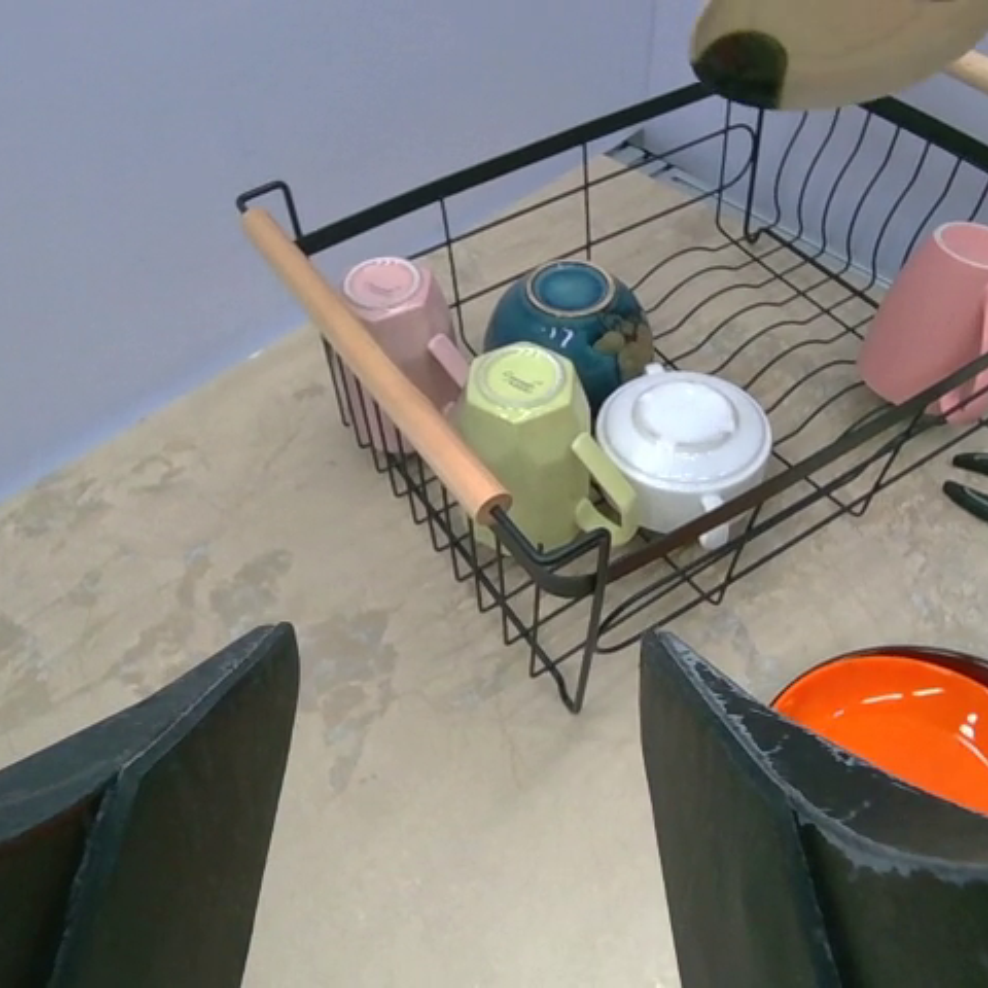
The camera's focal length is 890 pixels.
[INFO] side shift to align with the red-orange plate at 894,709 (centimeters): 20.7 right
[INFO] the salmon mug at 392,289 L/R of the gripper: left
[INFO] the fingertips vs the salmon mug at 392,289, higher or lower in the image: lower
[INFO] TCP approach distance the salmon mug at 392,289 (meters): 0.375
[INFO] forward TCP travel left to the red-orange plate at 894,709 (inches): 5.7
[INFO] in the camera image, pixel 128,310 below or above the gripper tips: above
